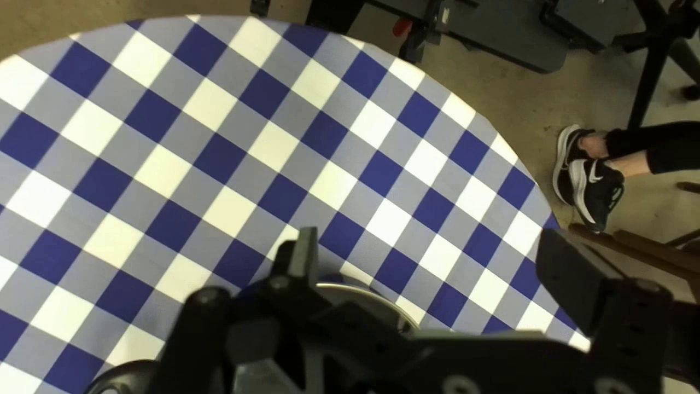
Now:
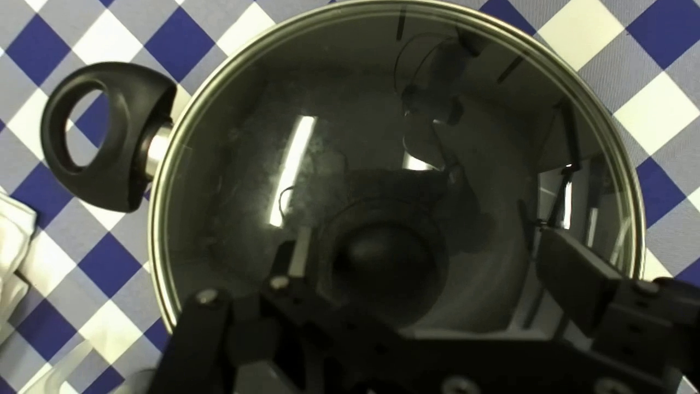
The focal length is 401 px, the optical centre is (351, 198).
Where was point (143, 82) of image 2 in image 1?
[143, 376]
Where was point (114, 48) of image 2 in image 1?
[69, 315]
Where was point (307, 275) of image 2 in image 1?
on the gripper
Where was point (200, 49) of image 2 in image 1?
[144, 297]
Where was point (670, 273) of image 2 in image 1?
hidden
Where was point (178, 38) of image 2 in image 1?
[124, 294]
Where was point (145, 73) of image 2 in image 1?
[143, 368]
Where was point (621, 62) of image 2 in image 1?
[420, 236]
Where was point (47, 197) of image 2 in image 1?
out of view
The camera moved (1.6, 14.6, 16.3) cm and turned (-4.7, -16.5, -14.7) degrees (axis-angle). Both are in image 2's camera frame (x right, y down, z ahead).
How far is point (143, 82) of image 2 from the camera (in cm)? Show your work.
In image 1: (143, 376)
Lens distortion: small
Without the rotation = (143, 376) rotated by (4.7, 16.5, 14.7) degrees = (248, 285)
Shift in y = 285 - 82 = 203 px
Pixels from centre = 285 - 198 = 87 px
Depth = (focal length · move down - pixels from centre · move ahead) / shift = (401 · 14.6 - 87 · 16.3) / 203 = (5854.6 - 1418.1) / 203 = 4436.5 / 203 = 21.9 cm
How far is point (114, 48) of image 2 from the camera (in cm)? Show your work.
In image 1: (69, 315)
Lens distortion: small
Without the rotation = (69, 315) rotated by (4.7, 16.5, 14.7) degrees = (205, 216)
Shift in y = 216 - 48 = 168 px
Pixels from centre = 216 - 198 = 18 px
Depth = (focal length · move down - pixels from centre · move ahead) / shift = (401 · 14.6 - 18 · 16.3) / 168 = (5854.6 - 293.4) / 168 = 5561.2 / 168 = 33.1 cm
